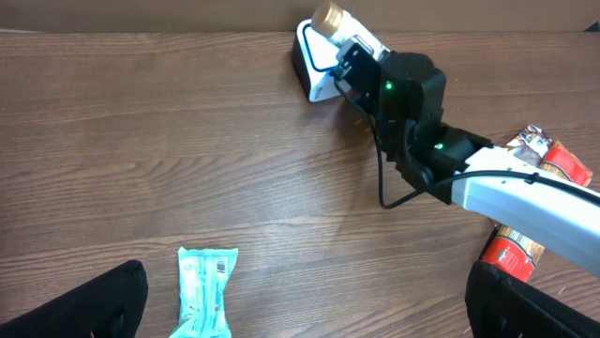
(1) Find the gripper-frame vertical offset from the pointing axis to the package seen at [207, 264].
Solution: down by 24.3 cm
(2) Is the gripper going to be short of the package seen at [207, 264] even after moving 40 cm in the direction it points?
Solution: no
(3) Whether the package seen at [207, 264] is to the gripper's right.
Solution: no
